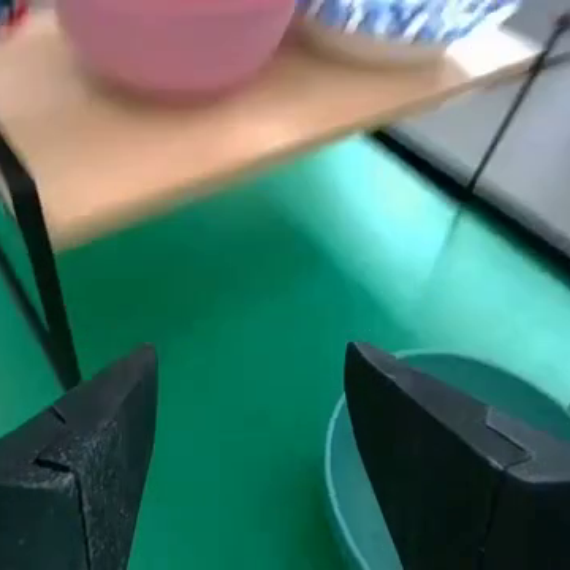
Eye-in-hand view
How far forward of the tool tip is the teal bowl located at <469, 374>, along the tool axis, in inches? approximately 6.4 inches
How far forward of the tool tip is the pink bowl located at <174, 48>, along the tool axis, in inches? approximately 7.2 inches
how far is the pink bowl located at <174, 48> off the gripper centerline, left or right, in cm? left by 3.1 centimeters
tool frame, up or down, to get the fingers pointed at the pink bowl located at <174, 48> up
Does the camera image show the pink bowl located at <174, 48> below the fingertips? no
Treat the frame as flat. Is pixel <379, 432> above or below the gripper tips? below
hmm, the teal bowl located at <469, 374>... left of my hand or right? right
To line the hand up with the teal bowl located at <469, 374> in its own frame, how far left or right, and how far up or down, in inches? right by 5.3 inches and down by 3.8 inches
